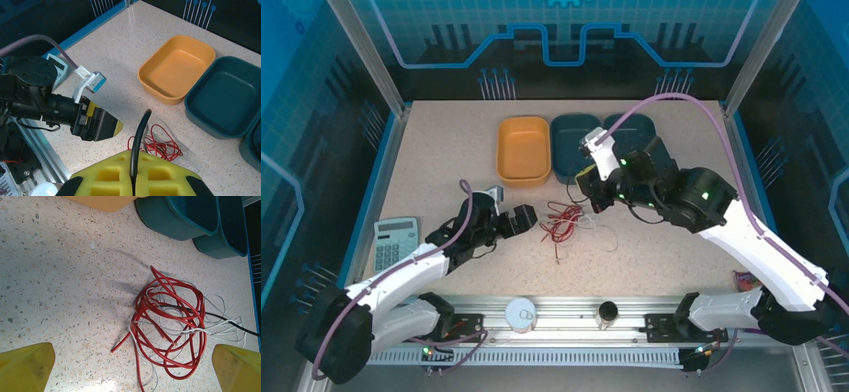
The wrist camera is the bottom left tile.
[INFO] farther of pixel (68, 281) and pixel (115, 337): pixel (115, 337)
[INFO] farther of pixel (91, 266) and pixel (142, 340): pixel (142, 340)
[INFO] farther of pixel (206, 309) and pixel (26, 256): pixel (206, 309)
[INFO] pixel (65, 228) depth (from camera) (millimeters): 178
[INFO] Euclidean pixel (68, 281)–pixel (91, 266) (millimeters): 35
[INFO] pixel (115, 337) to pixel (206, 309) straight line (millimeters): 245
